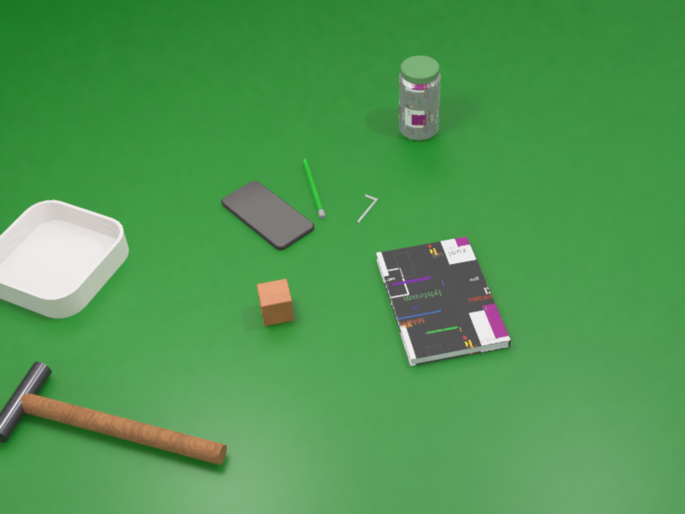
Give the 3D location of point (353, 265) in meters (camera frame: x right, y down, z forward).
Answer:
(0.016, 0.013, 1.374)

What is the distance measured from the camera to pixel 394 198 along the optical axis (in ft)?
4.824

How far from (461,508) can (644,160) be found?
692 mm

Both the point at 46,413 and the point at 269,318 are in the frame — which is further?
the point at 269,318

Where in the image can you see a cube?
(275, 301)

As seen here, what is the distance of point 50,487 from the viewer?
114.2 cm

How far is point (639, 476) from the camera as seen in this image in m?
1.118

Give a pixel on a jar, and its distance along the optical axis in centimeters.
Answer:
[419, 98], 149.5 centimeters

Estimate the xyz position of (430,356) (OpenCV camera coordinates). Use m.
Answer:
(0.115, 0.131, 1.242)

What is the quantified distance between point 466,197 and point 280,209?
287mm

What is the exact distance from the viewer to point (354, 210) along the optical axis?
57.31 inches

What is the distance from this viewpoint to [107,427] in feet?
3.848

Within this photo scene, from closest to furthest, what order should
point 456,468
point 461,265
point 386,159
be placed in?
point 456,468 → point 461,265 → point 386,159

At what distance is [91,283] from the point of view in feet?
4.392

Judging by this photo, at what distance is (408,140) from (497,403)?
1.756 ft

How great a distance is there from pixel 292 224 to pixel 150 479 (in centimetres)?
45.5

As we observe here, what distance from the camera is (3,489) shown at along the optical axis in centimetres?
114.3

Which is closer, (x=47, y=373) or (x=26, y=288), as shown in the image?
(x=47, y=373)

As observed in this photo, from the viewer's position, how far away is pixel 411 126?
1.540 meters
